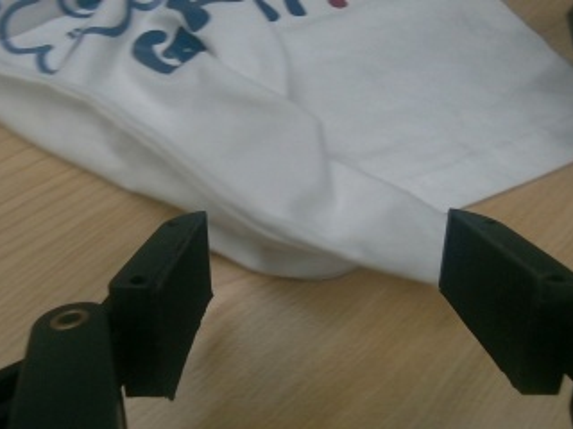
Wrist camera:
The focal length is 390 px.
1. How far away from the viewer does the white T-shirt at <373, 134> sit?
6.7in
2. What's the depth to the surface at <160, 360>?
2.8in
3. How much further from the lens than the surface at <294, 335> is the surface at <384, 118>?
1.9in
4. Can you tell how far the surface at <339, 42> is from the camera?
7.8in
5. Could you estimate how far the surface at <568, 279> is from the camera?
2.6in
